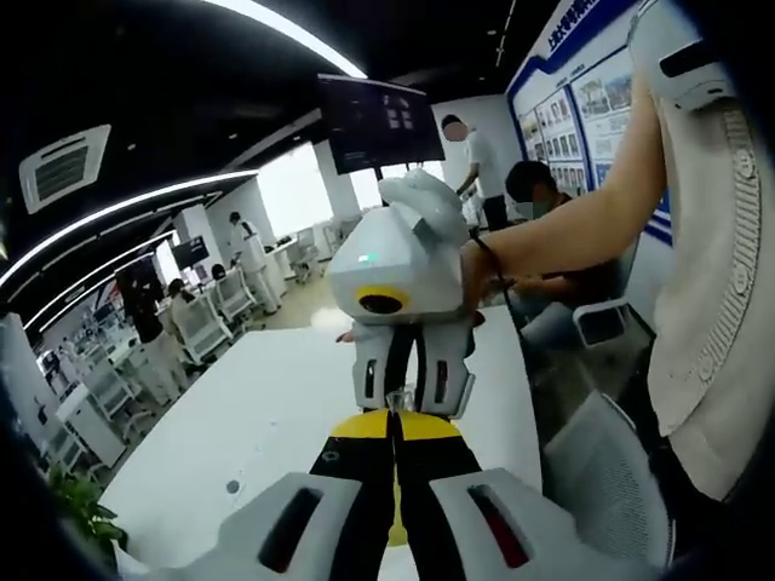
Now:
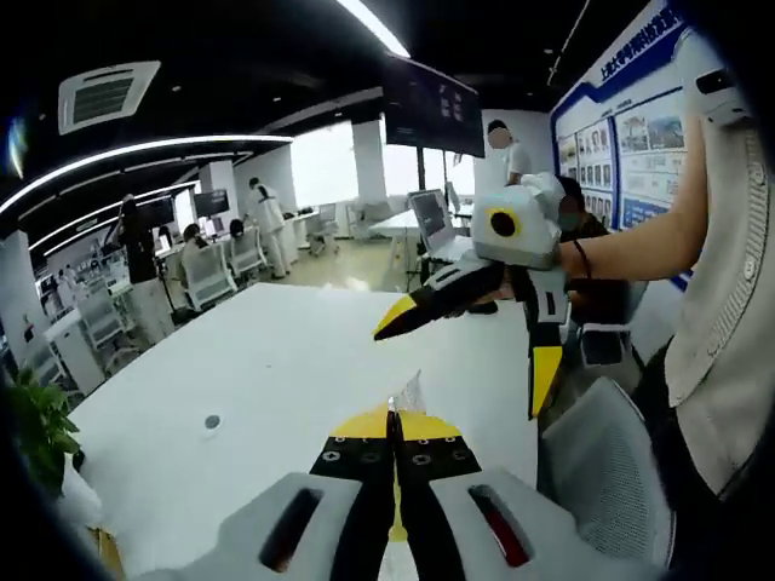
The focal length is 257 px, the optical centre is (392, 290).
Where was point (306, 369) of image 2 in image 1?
[308, 420]
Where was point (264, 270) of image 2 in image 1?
[255, 309]
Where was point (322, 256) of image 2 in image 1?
[309, 282]
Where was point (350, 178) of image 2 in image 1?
[321, 199]
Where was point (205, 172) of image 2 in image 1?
[179, 220]
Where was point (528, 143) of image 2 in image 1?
[488, 127]
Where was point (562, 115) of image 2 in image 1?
[517, 93]
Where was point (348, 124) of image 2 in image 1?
[308, 145]
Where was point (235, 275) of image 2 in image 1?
[228, 321]
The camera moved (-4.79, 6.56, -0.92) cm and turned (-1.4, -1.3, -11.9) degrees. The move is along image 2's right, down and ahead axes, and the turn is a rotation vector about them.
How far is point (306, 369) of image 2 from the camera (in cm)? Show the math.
In image 1: (308, 420)
Lens distortion: too large to triangulate
Estimated depth ≈ 56.1 cm
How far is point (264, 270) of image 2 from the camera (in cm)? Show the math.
In image 1: (255, 309)
Lens distortion: too large to triangulate
Estimated depth ≈ 383.2 cm
